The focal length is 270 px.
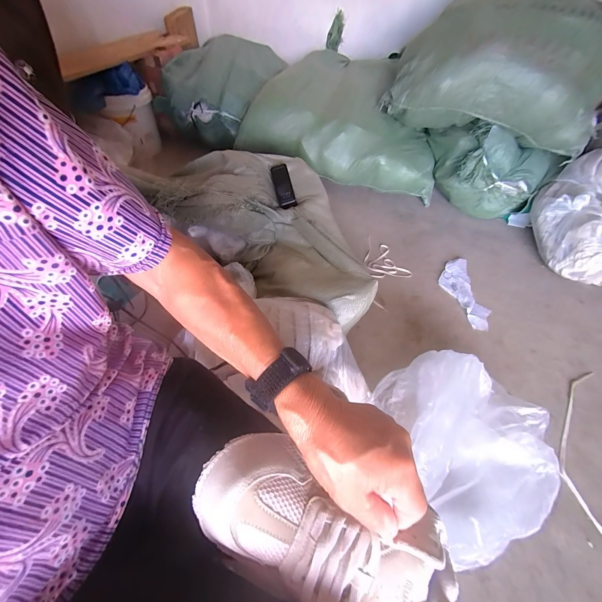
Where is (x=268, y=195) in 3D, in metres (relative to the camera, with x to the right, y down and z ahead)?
(-0.098, -0.322, 0.813)

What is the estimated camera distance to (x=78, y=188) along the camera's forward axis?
0.529 feet

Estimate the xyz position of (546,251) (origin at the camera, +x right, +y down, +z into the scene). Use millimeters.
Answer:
(967, -196, 1046)

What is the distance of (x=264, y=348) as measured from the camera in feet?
0.712

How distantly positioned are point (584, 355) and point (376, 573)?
1.042m

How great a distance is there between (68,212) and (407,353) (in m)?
0.803

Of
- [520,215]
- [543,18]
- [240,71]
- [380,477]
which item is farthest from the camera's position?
[240,71]

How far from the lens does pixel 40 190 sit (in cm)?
15.0

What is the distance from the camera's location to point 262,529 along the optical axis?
20.2 centimetres

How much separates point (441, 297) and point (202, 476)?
0.929 meters

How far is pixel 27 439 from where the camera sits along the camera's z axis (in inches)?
6.57

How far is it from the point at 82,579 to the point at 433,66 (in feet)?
4.795

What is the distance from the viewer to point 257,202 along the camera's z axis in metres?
0.749

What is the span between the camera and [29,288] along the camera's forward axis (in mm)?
175

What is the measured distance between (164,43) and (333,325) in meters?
1.713

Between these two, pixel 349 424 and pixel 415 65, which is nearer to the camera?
pixel 349 424

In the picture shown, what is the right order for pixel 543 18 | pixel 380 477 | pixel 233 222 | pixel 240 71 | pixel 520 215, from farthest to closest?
1. pixel 240 71
2. pixel 520 215
3. pixel 543 18
4. pixel 233 222
5. pixel 380 477

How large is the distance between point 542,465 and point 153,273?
27.67 inches

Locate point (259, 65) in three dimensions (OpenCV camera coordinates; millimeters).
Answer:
(-216, -1226, 1386)

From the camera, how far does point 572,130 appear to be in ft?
3.122

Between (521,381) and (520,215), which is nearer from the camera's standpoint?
(521,381)

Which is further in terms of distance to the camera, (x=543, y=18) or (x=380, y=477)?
(x=543, y=18)

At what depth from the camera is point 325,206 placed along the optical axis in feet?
2.748
